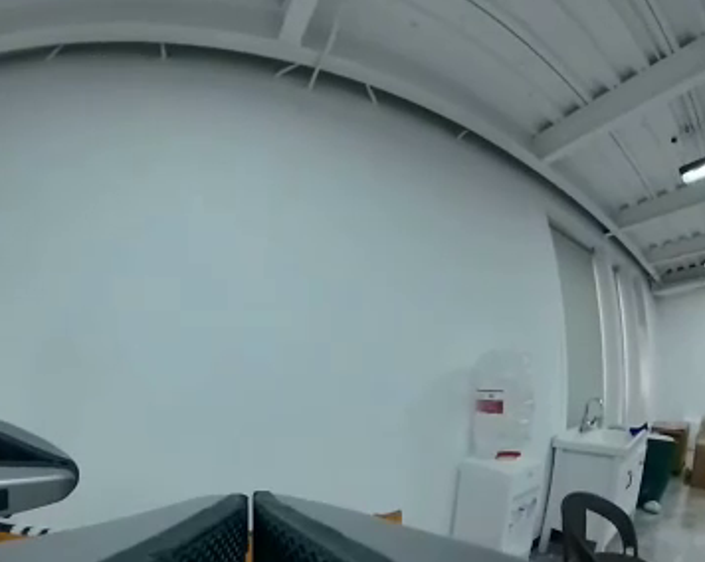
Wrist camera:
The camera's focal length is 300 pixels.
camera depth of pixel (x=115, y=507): 24.4 inches.
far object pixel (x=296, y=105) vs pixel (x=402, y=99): Pixel (x=402, y=99).
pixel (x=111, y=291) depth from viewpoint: 33.6 inches.
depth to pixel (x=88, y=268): 32.7 inches.
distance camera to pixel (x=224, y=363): 38.8 inches.
